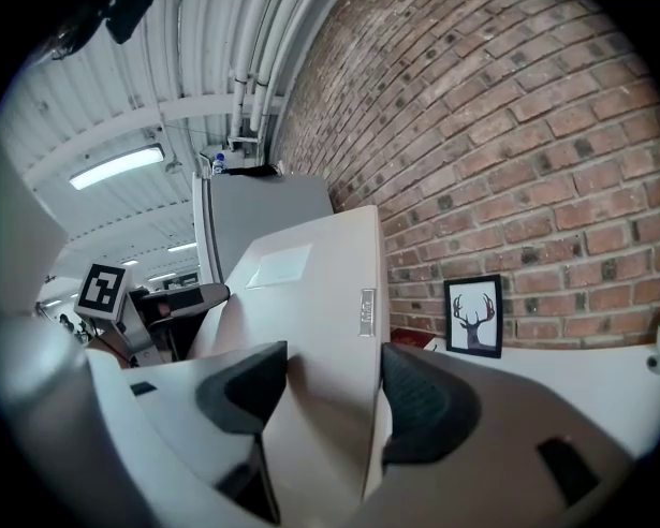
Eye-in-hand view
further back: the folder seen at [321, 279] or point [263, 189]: point [263, 189]
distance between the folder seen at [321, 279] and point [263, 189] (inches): 24.0
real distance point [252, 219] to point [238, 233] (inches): 2.9
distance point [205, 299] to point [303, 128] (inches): 49.6
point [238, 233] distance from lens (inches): 20.5
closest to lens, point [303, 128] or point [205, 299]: point [205, 299]
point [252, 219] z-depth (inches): 21.6
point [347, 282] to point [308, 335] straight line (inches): 1.8
